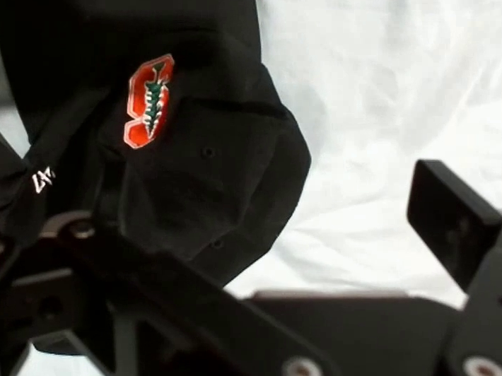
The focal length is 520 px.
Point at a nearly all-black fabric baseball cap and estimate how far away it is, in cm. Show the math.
Pixel: (146, 97)
Opposite edges: (14, 99), (271, 79)
Size in the image = √((271 - 14)² + (99 - 79)²) = 258 px
Physical size ≈ 15.7 cm
Distance = focal length · physical size / size in the image = 520 · 15.7 / 258 = 31.6 cm
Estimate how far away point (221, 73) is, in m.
0.311
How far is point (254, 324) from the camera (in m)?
0.078
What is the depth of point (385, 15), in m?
0.350
